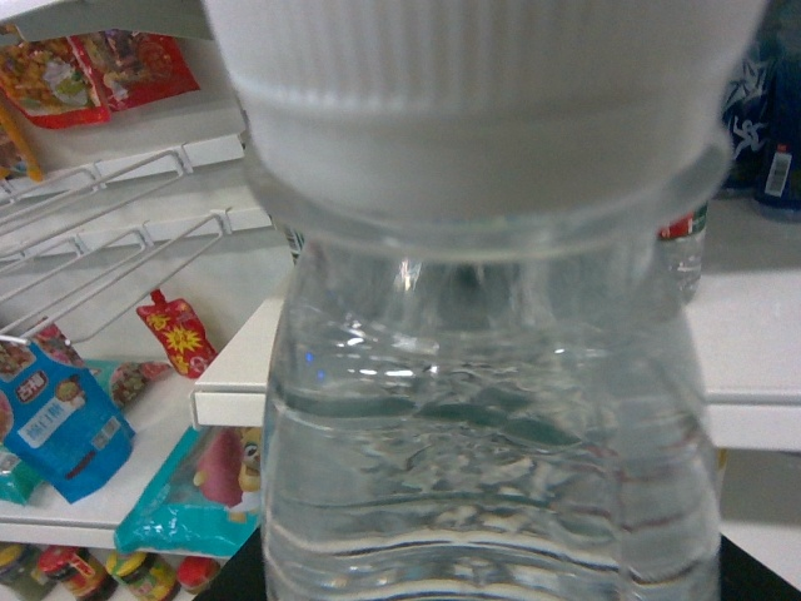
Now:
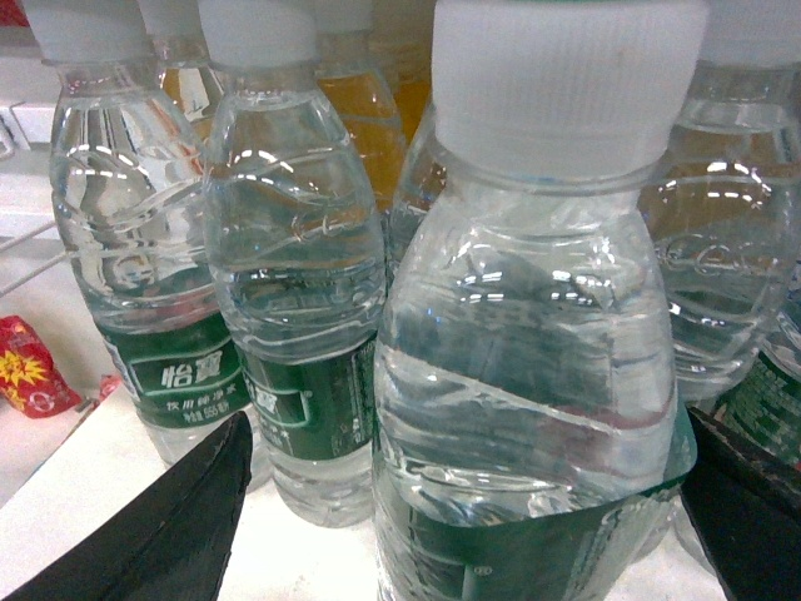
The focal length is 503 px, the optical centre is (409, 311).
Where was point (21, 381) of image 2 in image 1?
[185, 349]
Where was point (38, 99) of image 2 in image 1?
[191, 137]
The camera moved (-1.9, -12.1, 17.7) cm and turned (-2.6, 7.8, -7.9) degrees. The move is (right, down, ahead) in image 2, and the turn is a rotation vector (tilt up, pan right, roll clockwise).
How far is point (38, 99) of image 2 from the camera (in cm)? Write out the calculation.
Same point in image 1: (191, 137)
Lens distortion: small
Without the rotation = (191, 137) rotated by (2.6, -7.8, 7.9) degrees = (130, 62)
Parallax in x = 130 - 38 = 92 px
Pixels from centre = 130 - 409 = -279 px
Depth = (focal length · move right - pixels from centre · move ahead) / parallax = (503 · (-1.9) - (-279) · 17.7) / 92 = (-955.7 - (-4938.3)) / 92 = 3982.6 / 92 = 43.3 cm
